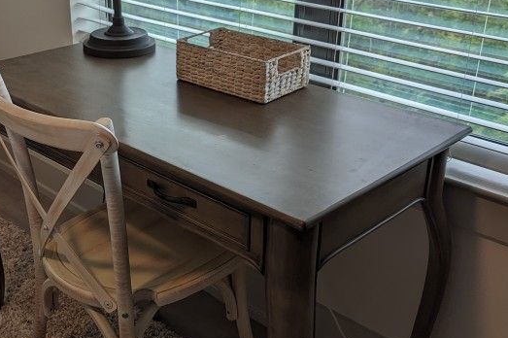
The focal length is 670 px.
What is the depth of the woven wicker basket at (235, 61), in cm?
152.9
